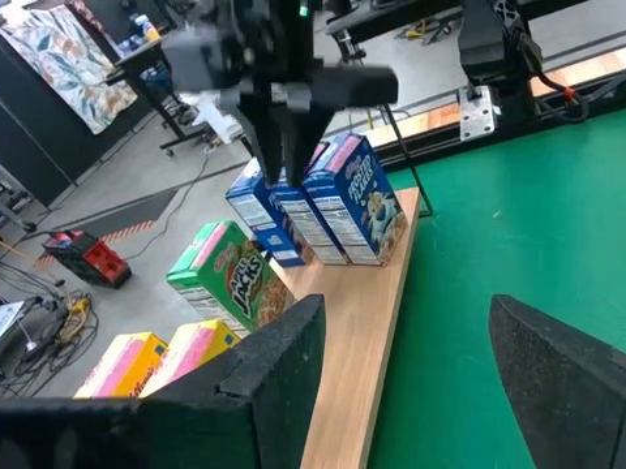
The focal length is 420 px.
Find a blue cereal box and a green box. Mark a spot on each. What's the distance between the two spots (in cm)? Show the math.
Blue cereal box: pixel (252, 199), depth ≈ 45.3 cm
Green box: pixel (223, 278), depth ≈ 39.0 cm
Gap in the image plane ≈ 7.8 cm
Depth gap = 45.3 - 39.0 = 6.3 cm
Total distance = sqrt(gap in the image plane^2 + depth gap^2) = sqrt(7.8^2 + 6.3^2) = 10.0 cm
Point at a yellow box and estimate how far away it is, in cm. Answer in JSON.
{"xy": [202, 339], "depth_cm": 28.9}
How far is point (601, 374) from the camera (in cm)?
6.5
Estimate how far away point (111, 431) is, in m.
0.04
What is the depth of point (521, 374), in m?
0.09
